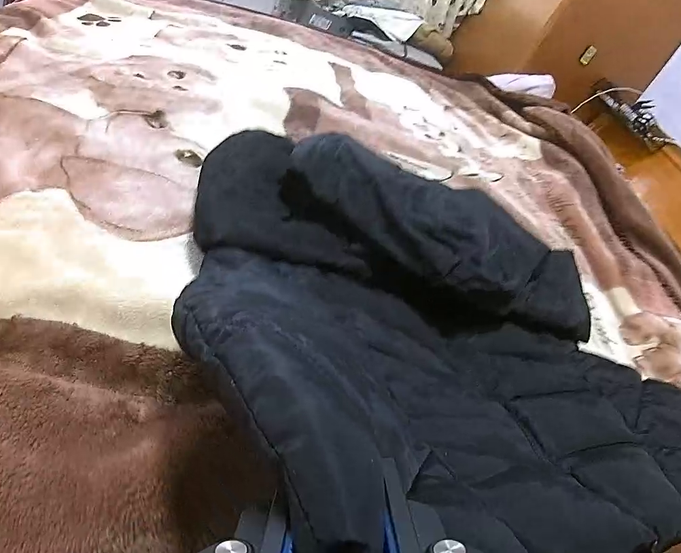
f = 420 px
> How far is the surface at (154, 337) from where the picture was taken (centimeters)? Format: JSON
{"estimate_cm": 30.9}
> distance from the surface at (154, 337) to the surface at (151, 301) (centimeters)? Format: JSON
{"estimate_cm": 3.4}
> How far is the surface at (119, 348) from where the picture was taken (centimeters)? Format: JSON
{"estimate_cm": 29.0}
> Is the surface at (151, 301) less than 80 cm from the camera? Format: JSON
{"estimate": true}
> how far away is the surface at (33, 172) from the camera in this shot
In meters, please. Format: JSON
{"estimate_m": 0.367}
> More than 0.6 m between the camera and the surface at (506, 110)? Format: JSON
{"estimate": true}
